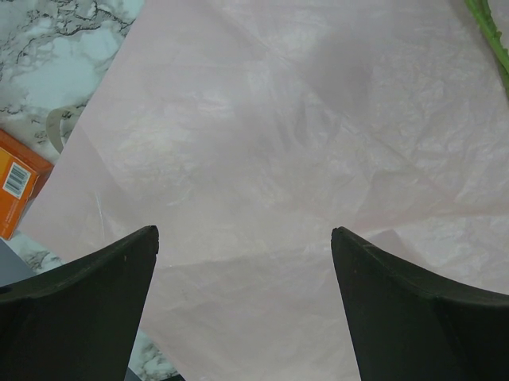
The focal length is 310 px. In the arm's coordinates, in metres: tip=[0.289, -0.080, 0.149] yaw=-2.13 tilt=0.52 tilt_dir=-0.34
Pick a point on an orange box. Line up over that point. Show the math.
Orange box: pixel (25, 171)
Going straight down, the gripper lands at: (268, 160)
Offset right in the picture ≈ -0.222 m
Offset up in the picture ≈ -0.011 m
Picture right, in the arm's axes = (cos(yaw), sin(yaw)) = (cos(-2.13), sin(-2.13)) = (-0.531, -0.848)
Picture up, in the arm's axes = (-sin(yaw), cos(yaw)) = (0.848, -0.531)
Move = offset right × picture right + offset up × picture up = -0.222 × (-0.531, -0.848) + (-0.011) × (0.848, -0.531) = (0.109, 0.194) m
Target = tip + move = (0.289, -0.080) + (0.109, 0.194) = (0.398, 0.114) m
Distance to move = √(0.109² + 0.194²) = 0.223 m
Lined up already (within 0.02 m)? 0.223 ≥ 0.02, so no
